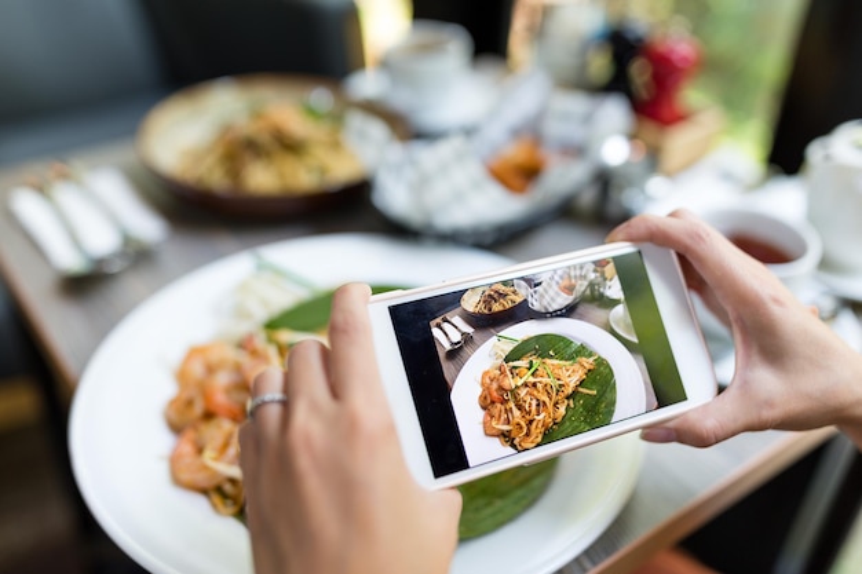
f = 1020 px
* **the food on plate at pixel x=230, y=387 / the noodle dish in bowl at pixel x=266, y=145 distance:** 25.5 cm
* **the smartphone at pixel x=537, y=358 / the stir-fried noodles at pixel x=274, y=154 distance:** 37.3 cm
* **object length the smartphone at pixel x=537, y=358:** 14.6 cm
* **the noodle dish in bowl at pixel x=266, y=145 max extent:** 20.7 cm
